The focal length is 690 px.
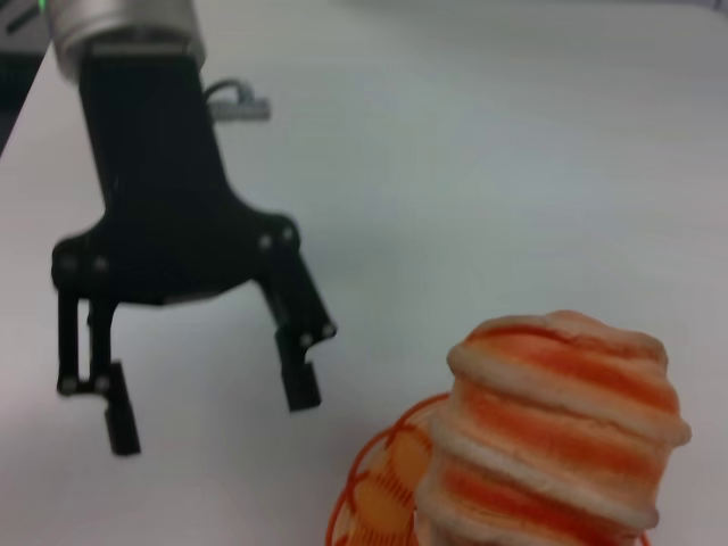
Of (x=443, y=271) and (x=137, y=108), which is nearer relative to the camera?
(x=137, y=108)

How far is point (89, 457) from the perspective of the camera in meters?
0.347

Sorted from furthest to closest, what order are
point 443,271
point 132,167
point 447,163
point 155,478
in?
1. point 447,163
2. point 443,271
3. point 155,478
4. point 132,167

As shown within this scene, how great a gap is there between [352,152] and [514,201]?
12.2 cm

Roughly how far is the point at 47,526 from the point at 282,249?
197 millimetres

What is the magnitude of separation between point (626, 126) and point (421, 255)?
213 millimetres

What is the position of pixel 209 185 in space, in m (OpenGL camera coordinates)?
(-0.053, 0.029, -0.228)

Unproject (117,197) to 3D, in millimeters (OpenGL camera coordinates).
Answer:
(-81, 25, -222)

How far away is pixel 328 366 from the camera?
15.20 inches

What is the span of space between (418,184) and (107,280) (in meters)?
0.297

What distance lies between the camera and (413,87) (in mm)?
556

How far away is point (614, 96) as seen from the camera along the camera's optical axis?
1.830ft

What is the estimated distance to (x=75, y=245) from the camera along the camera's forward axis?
0.221m

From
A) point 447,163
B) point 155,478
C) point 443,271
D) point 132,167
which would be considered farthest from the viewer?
point 447,163

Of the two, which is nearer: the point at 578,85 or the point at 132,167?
the point at 132,167

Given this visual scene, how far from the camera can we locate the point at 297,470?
0.347 m

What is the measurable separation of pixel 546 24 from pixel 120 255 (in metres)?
0.518

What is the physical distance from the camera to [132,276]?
0.219 metres

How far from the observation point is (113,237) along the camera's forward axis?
0.219 meters

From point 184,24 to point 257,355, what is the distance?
200mm

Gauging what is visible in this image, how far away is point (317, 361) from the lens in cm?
38.8

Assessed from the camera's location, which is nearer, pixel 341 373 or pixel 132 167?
pixel 132 167

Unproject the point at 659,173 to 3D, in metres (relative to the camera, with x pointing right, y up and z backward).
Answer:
(0.207, 0.073, -0.501)
